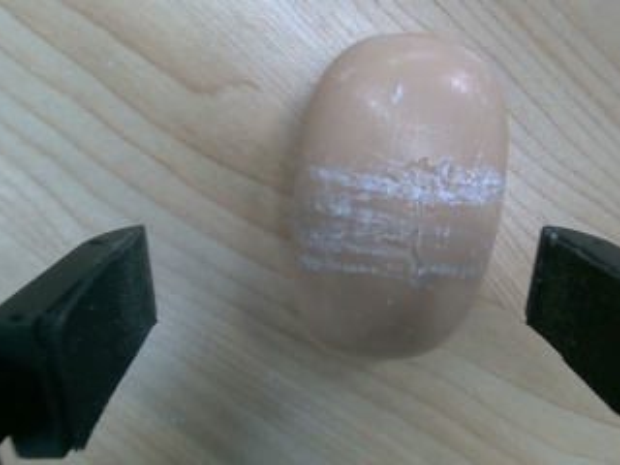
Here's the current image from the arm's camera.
Is the peach oval soap bar at 400,194 more than 7.6 cm in width?
No.
Longest side of the peach oval soap bar at 400,194 — how long?
8.8 cm.
At what distance from the camera does the peach oval soap bar at 400,194 appear?
10.7 cm.
